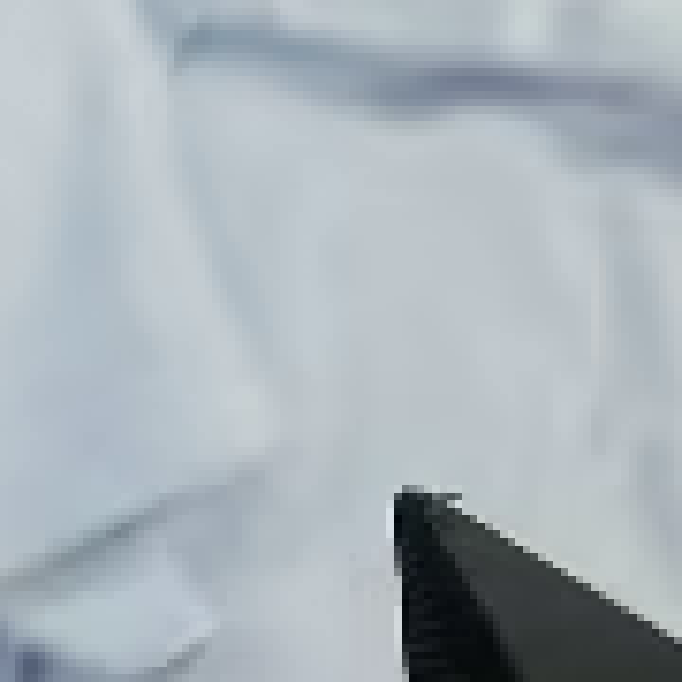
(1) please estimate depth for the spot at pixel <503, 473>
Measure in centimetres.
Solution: Close to 37.4 cm.
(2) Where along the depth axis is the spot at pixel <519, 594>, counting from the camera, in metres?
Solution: The spot at pixel <519, 594> sits about 0.100 m away.
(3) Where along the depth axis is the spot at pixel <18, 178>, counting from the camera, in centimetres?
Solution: About 30.2 cm from the camera.
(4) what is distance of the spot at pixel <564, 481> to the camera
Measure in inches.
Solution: The depth is 15.2 in.
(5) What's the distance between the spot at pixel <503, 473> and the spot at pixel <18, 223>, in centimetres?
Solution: 12.2 cm or so.
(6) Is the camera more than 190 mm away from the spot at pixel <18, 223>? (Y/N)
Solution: Y.
